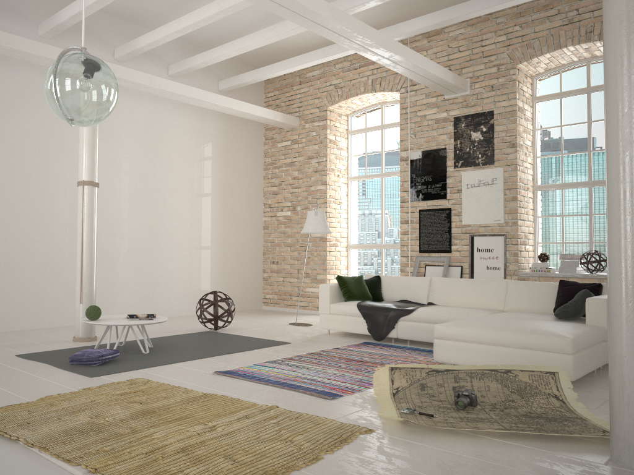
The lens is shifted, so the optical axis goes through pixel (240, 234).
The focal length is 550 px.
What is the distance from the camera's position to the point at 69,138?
26.5ft

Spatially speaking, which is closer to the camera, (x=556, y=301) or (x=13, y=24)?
(x=556, y=301)

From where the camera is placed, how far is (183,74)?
9324mm

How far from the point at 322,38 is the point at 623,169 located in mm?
7369

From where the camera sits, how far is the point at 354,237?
1028 centimetres

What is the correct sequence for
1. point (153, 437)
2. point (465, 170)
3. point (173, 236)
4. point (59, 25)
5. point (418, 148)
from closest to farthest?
point (153, 437) < point (59, 25) < point (465, 170) < point (418, 148) < point (173, 236)

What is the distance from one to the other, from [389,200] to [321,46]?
3.00m

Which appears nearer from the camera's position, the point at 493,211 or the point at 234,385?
the point at 234,385

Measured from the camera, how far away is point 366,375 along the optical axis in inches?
189

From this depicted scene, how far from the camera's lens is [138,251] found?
8.88 metres

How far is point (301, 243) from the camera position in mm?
10264

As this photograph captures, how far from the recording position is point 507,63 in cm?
778

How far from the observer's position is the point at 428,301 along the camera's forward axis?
7045 mm

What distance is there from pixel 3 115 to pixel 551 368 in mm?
6906

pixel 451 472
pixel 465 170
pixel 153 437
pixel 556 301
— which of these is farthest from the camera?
pixel 465 170

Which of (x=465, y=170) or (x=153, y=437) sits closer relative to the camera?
(x=153, y=437)

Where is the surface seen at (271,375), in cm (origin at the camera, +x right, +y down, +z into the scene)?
(26, 121, 477)

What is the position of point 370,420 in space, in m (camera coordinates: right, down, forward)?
(0.81, 1.17, 3.46)

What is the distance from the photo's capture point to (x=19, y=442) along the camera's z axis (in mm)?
2994

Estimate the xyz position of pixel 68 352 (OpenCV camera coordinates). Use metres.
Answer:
(-1.80, 1.23, 5.76)

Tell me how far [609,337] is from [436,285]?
424 cm

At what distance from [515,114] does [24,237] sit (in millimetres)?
6998

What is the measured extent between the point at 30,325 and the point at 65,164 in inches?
92.1
